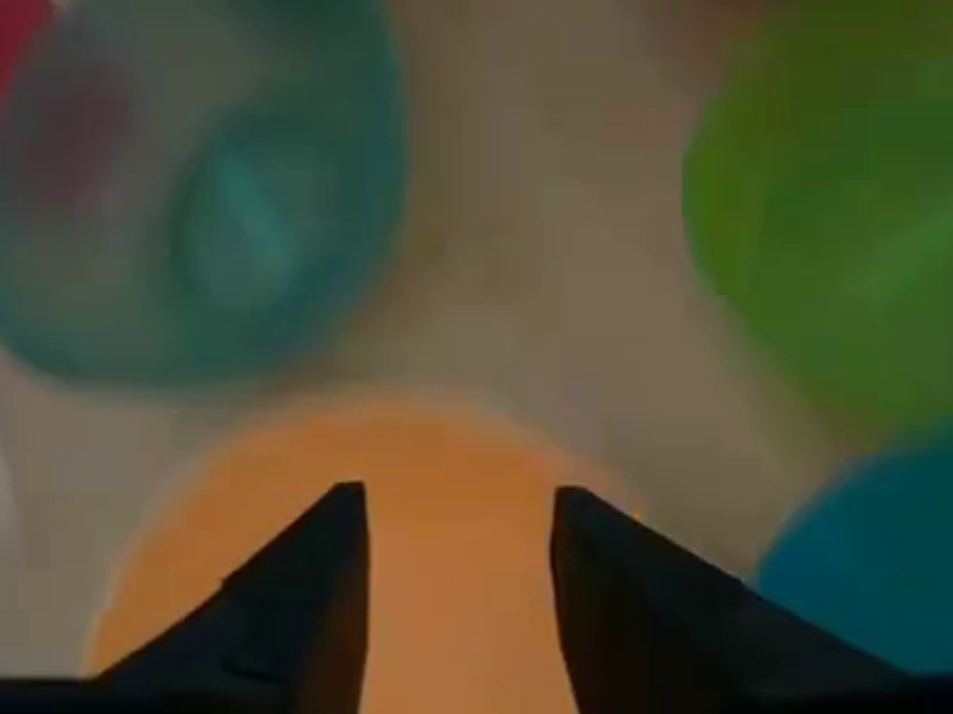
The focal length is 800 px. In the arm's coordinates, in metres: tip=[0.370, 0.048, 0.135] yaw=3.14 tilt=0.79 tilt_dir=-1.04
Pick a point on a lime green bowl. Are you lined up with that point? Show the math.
Lime green bowl: at (922, 166)
Where the gripper would land if lowered straight down: (633, 581)
Gap right in the picture ~ 0.089 m
Gap up in the picture ~ 0.109 m
Picture right, in the arm's axes = (cos(yaw), sin(yaw)) = (cos(3.14), sin(3.14)) = (-1.000, 0.002)
Picture up, in the arm's axes = (-sin(yaw), cos(yaw)) = (-0.002, -1.000)
Move = gap right * picture right + gap up * picture up = 0.089 * (-1.000, 0.002) + 0.109 * (-0.002, -1.000) = (-0.089, -0.109) m
New position = tip + move = (0.370, 0.048) + (-0.089, -0.109) = (0.281, -0.061) m
Length of the move = sqrt((-0.089)**2 + (-0.109)**2) = 0.141 m
Lined up (within 0.02 m)? 0.141 >= 0.02, so no
